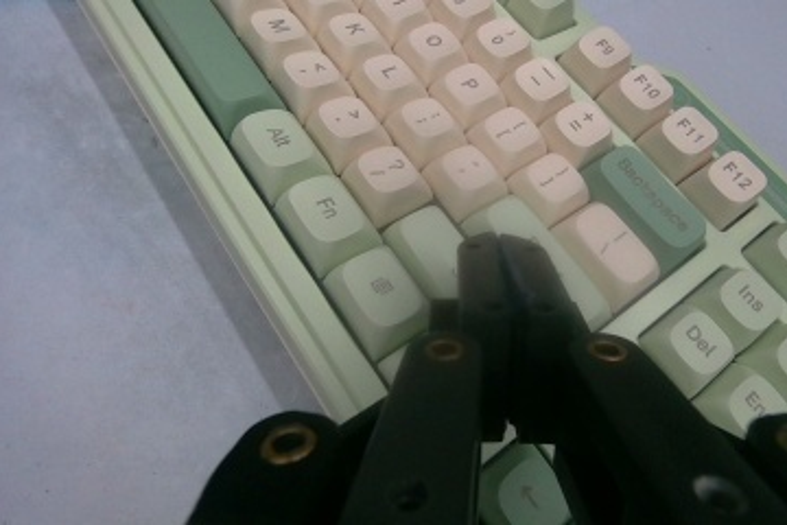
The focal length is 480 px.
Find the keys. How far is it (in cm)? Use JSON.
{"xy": [433, 99], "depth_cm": 13.3}
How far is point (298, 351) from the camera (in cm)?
10.7
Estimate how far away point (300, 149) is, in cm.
11.7
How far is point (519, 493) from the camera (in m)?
0.086
